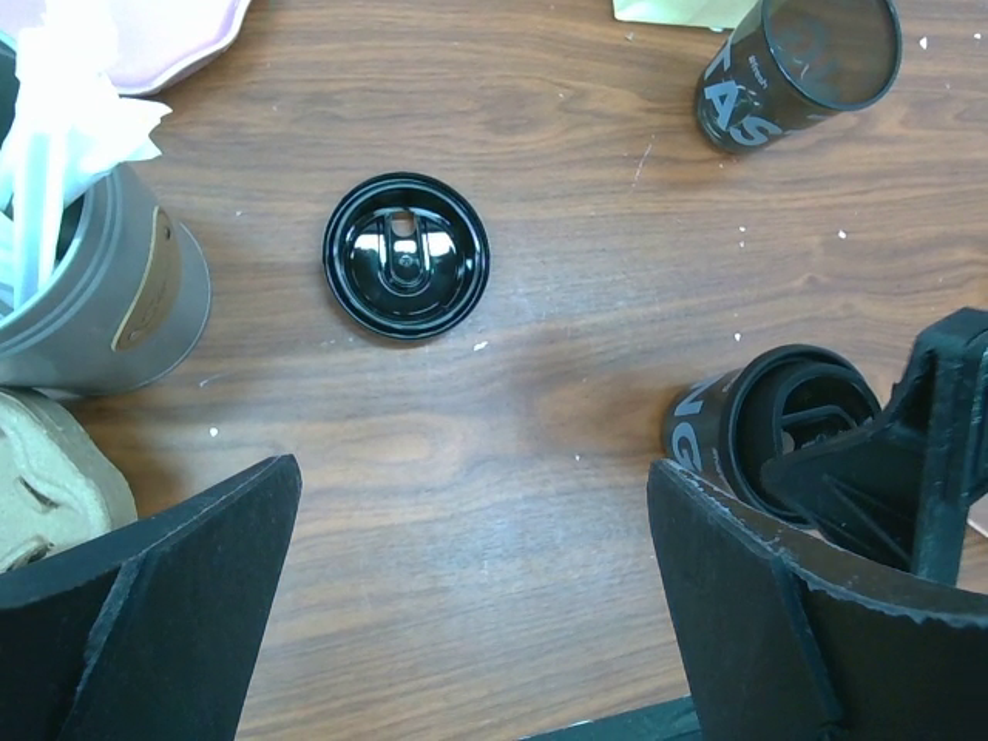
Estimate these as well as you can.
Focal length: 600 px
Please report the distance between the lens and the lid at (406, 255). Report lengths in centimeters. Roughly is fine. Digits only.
34
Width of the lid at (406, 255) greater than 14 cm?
No
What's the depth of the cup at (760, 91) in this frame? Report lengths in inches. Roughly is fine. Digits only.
13
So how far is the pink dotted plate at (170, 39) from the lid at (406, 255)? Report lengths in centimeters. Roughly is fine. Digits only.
16
